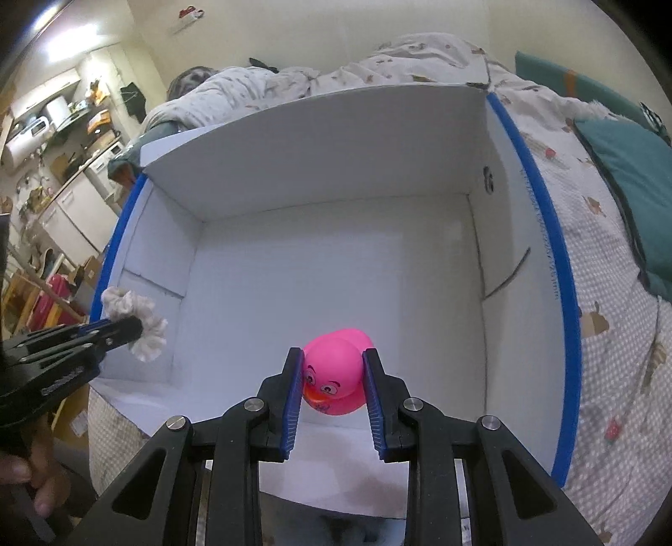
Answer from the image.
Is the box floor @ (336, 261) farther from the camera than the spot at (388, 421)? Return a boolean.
True
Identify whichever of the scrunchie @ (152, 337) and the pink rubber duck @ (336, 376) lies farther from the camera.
The scrunchie
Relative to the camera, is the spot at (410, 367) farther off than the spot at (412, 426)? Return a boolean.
True
